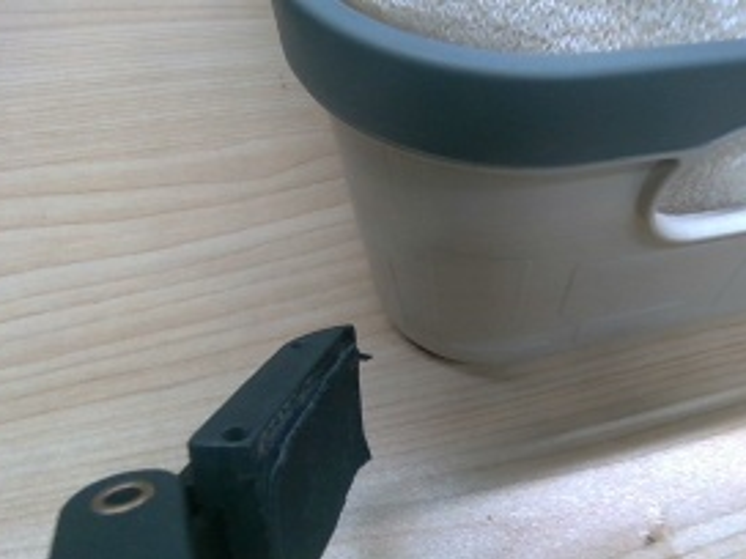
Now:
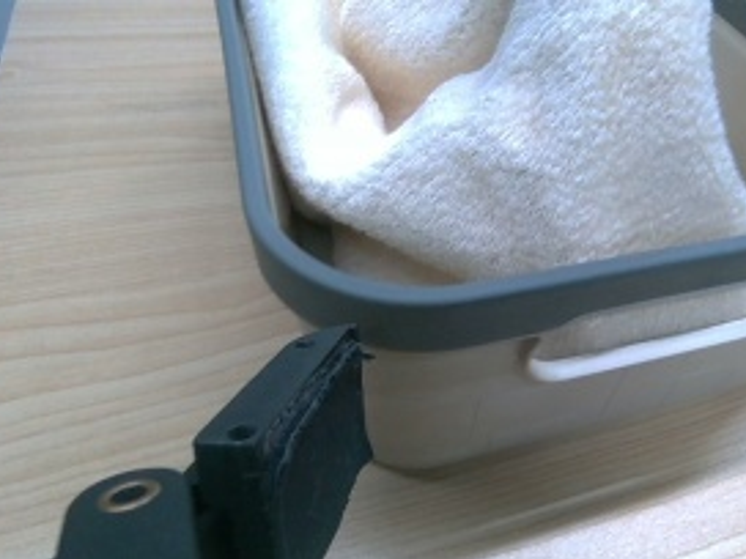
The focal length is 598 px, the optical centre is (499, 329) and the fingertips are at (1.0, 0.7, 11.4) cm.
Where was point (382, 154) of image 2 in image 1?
out of view
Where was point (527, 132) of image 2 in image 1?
out of view
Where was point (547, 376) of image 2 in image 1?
[669, 234]
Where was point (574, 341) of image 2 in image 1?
[709, 186]
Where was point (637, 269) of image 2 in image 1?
out of view
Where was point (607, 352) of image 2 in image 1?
out of view
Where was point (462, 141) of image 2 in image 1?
out of view
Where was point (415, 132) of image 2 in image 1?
out of view
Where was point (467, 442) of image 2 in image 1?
[549, 330]
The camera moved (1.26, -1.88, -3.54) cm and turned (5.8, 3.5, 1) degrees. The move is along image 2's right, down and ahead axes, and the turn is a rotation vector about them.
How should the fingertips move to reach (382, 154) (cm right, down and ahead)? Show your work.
Match in image 1: out of view, so can't triangulate
Depth by eye ~ 14.5 cm
Right of the camera = (x - centre x) * depth / focal length = (382 - 499) * 14.5 / 598 = -2.8 cm
Down from the camera = (y - centre y) * depth / focal length = (154 - 329) * 14.5 / 598 = -4.2 cm
From the fingertips = (right, down, depth) - fingertips = (-2.8, -4.2, 14.5) - (1.0, 0.7, 11.4) = (-3.8, -4.9, 3.1) cm
Between the fingers? no
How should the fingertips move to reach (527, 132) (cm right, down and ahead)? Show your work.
Match in image 1: out of view, so can't triangulate
Depth by eye ~ 13.2 cm
Right of the camera = (x - centre x) * depth / focal length = (527 - 499) * 13.2 / 598 = 0.6 cm
Down from the camera = (y - centre y) * depth / focal length = (132 - 329) * 13.2 / 598 = -4.3 cm
From the fingertips = (right, down, depth) - fingertips = (0.6, -4.3, 13.2) - (1.0, 0.7, 11.4) = (-0.4, -5.0, 1.8) cm
Between the fingers? no
